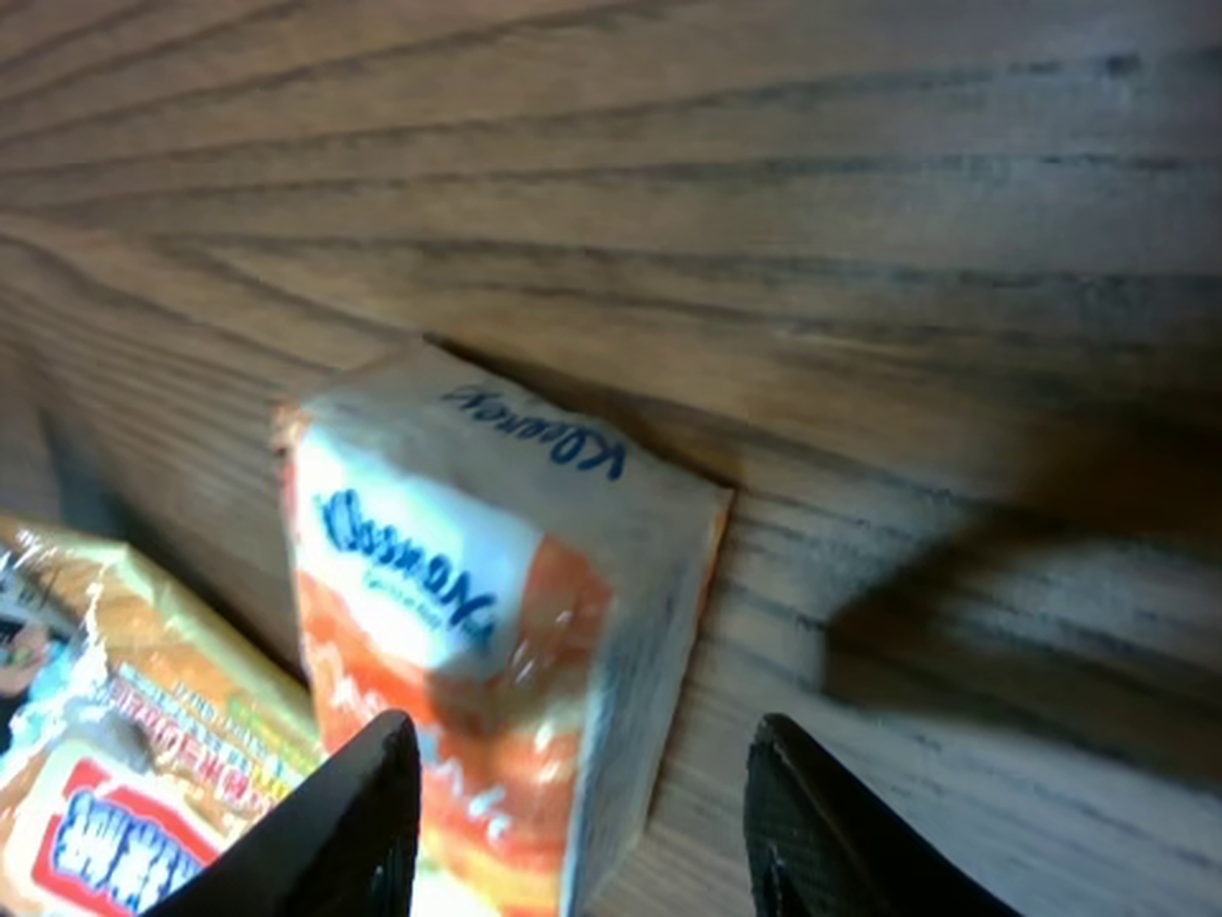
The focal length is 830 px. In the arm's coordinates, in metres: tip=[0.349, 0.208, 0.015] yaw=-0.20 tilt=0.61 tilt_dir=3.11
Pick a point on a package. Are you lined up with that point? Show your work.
Package: at (502, 538)
Where the gripper would land if it went straight down: (576, 758)
Gap right in the image ≈ -0.011 m
Gap up in the image ≈ 0.025 m
Image right, in the arm's axes = (cos(yaw), sin(yaw)) = (cos(-0.20), sin(-0.20)) = (0.980, -0.199)
Image up, in the arm's axes = (-sin(yaw), cos(yaw)) = (0.199, 0.980)
Move = gap right × image right + gap up × image up = -0.011 × (0.980, -0.199) + 0.025 × (0.199, 0.980) = (-0.006, 0.027) m
Target = tip + move = (0.349, 0.208) + (-0.006, 0.027) = (0.343, 0.235) m
Distance to move = √((-0.006)² + 0.027²) = 0.028 m
Lined up (within 0.02 m)? 0.028 ≥ 0.02, so no
